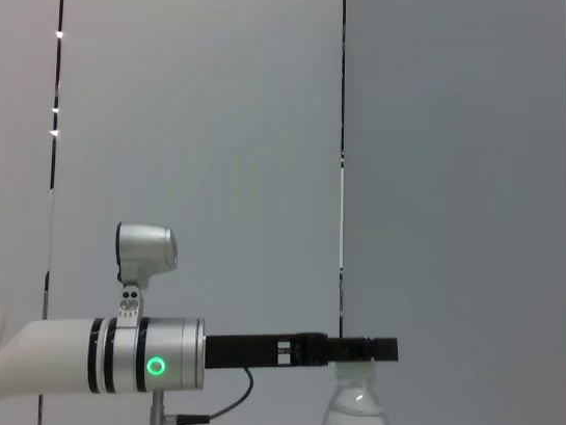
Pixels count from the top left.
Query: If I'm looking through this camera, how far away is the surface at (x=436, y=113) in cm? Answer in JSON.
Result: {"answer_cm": 76}
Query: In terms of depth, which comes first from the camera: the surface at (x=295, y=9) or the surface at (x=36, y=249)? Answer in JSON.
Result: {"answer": "surface at (x=36, y=249)"}
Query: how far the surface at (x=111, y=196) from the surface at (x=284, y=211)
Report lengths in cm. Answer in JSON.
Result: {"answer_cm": 24}
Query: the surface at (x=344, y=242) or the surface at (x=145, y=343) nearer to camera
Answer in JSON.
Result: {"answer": "surface at (x=145, y=343)"}
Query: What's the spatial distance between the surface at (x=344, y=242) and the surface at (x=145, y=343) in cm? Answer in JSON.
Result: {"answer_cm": 53}
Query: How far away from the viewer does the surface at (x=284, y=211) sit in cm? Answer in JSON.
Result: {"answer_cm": 90}
